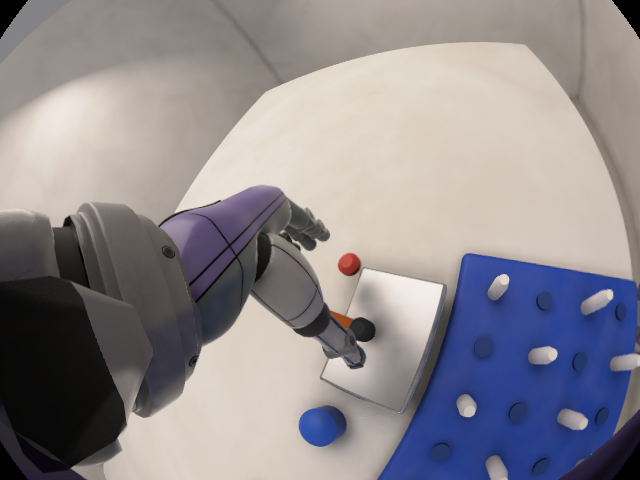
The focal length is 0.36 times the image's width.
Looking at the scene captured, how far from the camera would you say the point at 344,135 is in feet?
1.562

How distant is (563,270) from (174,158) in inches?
78.64

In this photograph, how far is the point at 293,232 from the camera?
8.13 inches

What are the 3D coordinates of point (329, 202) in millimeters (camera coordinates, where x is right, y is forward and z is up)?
(17, 395, 66)

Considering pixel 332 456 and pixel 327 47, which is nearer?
pixel 332 456

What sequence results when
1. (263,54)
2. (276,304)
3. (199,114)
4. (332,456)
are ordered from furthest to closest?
(263,54) > (199,114) > (332,456) > (276,304)

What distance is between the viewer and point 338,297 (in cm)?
30.0

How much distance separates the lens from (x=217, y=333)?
6.3cm

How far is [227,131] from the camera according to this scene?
1749mm

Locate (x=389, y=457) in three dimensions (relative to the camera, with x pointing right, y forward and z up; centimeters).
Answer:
(7.8, 16.4, -24.4)

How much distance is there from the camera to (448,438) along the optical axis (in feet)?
0.452

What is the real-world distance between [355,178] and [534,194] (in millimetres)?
300

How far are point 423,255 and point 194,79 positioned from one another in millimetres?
2101

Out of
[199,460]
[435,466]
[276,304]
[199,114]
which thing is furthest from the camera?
[199,114]

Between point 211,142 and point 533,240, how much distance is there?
2.048 m

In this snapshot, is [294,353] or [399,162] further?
[399,162]

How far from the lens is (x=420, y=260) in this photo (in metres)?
0.268

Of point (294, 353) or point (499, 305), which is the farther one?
point (294, 353)

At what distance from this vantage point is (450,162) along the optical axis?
0.309 metres

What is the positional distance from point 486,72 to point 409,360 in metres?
0.670

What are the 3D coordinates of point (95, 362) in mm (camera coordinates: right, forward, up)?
(-31, 17, -17)

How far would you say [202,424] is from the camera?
289 mm

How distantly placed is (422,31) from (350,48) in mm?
655
